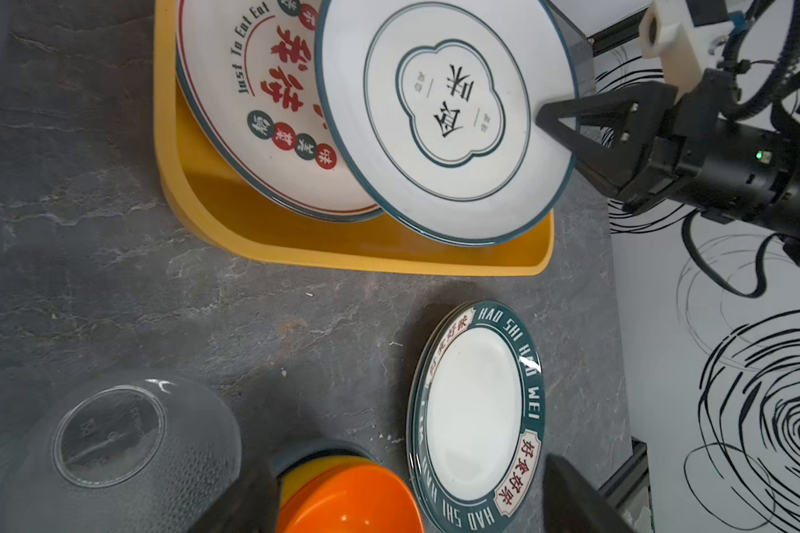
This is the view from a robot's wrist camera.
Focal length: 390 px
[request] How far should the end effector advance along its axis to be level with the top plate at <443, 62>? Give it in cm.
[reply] 23.5 centimetres
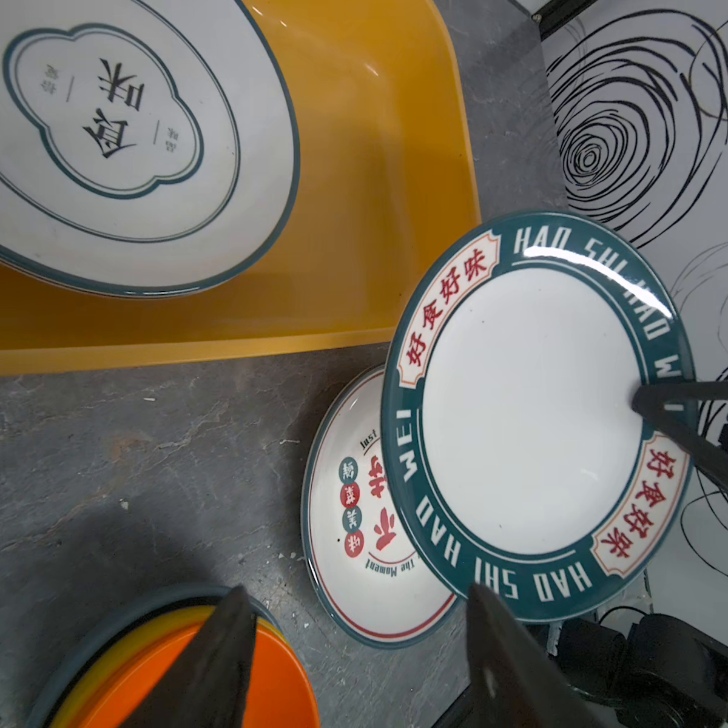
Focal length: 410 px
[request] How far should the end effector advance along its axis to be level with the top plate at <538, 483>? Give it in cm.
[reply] 11.7 centimetres
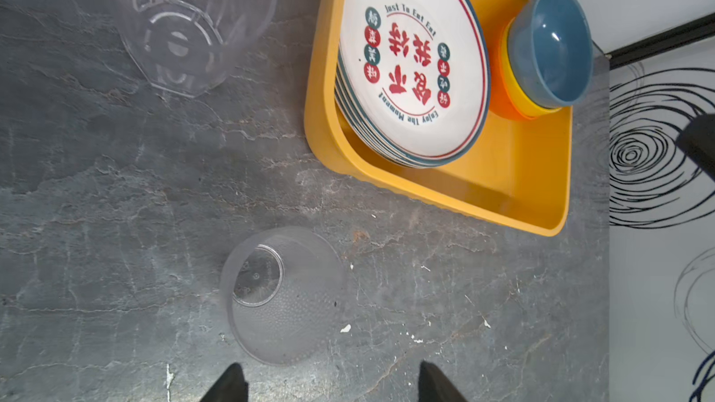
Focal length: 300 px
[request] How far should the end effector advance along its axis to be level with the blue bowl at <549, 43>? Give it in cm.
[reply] 33.0 centimetres
